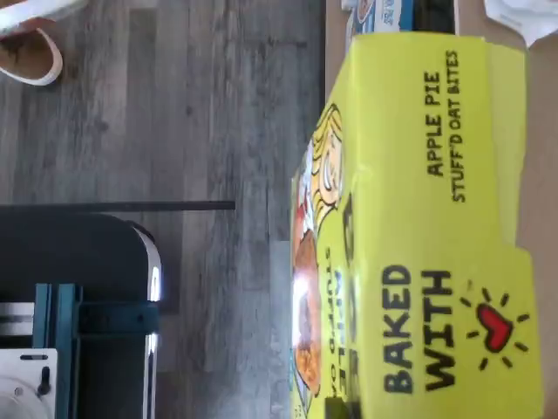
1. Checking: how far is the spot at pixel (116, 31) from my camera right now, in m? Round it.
The camera is 1.11 m from the spot at pixel (116, 31).
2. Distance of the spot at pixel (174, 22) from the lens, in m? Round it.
It's 1.12 m away.
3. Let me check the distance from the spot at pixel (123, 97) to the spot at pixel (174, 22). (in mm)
My estimate is 197 mm.
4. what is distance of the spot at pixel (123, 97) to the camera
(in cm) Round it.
Depth: 109 cm.
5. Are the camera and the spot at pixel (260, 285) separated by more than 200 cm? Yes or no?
no
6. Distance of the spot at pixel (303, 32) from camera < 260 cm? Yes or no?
yes
